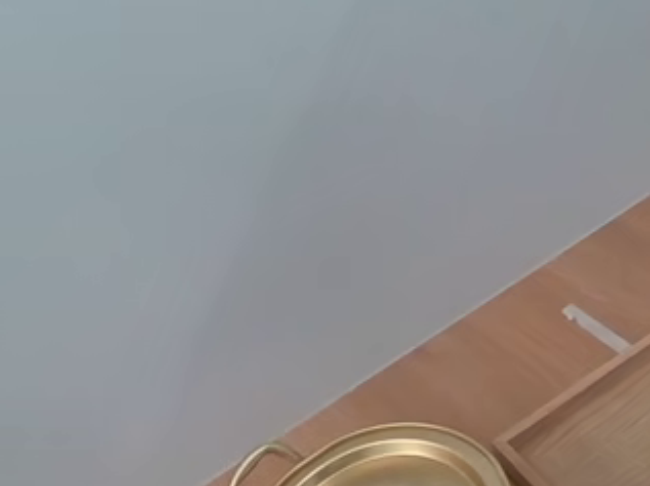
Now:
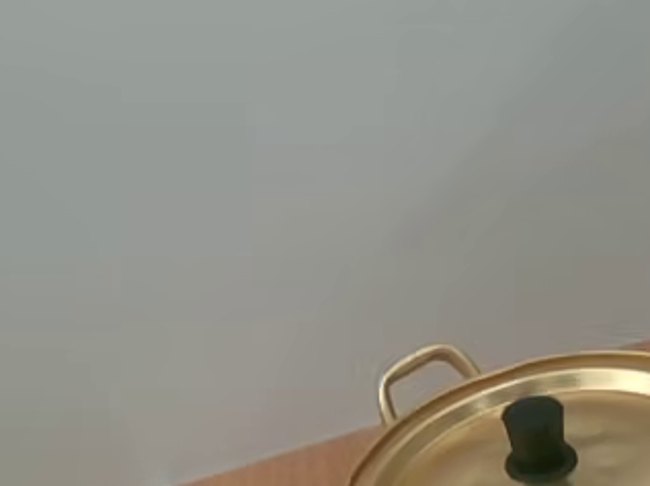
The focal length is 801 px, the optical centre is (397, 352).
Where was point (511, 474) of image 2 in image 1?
out of view
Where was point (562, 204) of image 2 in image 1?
[322, 280]
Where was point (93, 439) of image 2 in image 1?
out of view
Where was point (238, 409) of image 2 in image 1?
out of view
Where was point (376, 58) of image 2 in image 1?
[148, 219]
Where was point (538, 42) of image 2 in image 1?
[276, 173]
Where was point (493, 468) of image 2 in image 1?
out of view
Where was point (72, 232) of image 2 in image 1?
out of view
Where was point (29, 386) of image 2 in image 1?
out of view
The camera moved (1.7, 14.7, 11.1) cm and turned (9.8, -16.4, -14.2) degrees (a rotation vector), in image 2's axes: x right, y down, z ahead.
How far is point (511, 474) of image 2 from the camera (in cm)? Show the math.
Match in image 1: out of view, so can't triangulate
Estimated depth ≈ 30.5 cm
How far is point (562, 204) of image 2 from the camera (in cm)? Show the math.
Match in image 1: (322, 280)
Lens distortion: small
Without the rotation = (322, 280) rotated by (-9.8, 16.4, 14.2) degrees = (555, 429)
Parallax in y = 429 − 204 = 225 px
Pixels from centre = 429 − 352 = 77 px
Depth = (focal length × move down − pixels from centre × move ahead) ÷ parallax = (801 × 14.7 − 77 × 11.1) ÷ 225 = (11774.7 − 854.7) ÷ 225 = 10920 ÷ 225 = 48.5 cm
